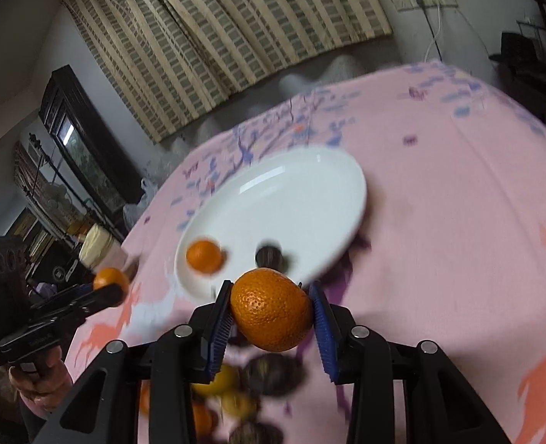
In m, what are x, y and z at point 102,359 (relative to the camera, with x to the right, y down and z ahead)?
(-0.055, 0.044, 0.052)

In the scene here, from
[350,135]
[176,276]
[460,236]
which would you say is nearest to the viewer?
[460,236]

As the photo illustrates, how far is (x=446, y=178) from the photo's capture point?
0.199 m

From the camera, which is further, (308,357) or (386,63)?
(386,63)

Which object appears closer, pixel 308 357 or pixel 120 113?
pixel 308 357

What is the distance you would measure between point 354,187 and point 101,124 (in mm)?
1812

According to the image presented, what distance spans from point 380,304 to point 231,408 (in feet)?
0.456

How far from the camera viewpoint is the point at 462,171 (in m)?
0.190

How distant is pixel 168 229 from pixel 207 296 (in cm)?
27.0

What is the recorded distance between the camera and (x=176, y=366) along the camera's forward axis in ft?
0.187

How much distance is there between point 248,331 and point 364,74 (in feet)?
3.764

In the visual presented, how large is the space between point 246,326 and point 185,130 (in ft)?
4.662

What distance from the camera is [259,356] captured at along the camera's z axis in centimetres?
16.0

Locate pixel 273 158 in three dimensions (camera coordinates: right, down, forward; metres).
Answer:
(0.001, -0.100, 0.364)

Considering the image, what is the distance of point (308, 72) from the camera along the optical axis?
3.054 ft

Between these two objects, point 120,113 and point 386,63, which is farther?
point 120,113

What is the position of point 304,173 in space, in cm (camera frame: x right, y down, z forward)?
(4.4, -6.8, 32.6)

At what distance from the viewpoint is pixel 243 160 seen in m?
0.502

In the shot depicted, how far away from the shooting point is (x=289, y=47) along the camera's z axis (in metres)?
0.794

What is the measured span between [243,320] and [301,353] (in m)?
0.100

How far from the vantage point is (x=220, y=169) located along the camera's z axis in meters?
0.526

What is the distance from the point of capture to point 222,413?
0.148m

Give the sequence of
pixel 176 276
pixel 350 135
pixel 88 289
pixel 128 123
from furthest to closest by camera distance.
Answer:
pixel 128 123 → pixel 350 135 → pixel 176 276 → pixel 88 289
